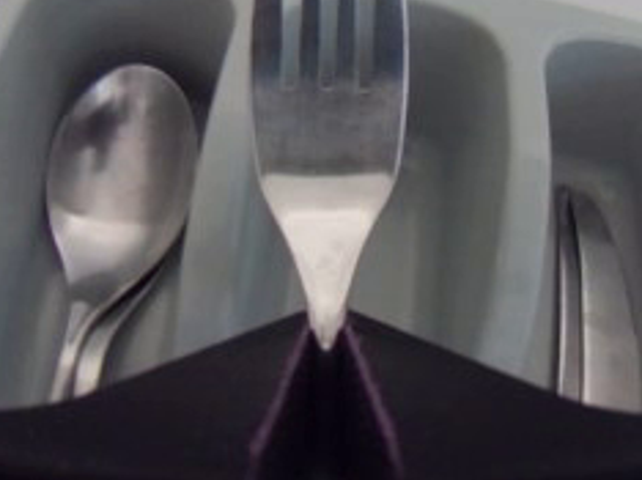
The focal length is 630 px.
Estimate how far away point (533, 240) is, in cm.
12.9
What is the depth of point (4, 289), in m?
0.144
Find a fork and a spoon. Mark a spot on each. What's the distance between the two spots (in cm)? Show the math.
Fork: pixel (325, 67), depth ≈ 9.6 cm
Spoon: pixel (124, 149), depth ≈ 15.7 cm
Difference in the image plane ≈ 5.4 cm
Depth difference = 15.7 − 9.6 = 6.1 cm
Distance = √(difference in the image plane² + depth difference²) = √(5.4² + 6.1²) = 8.1 cm
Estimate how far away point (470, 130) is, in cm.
15.8
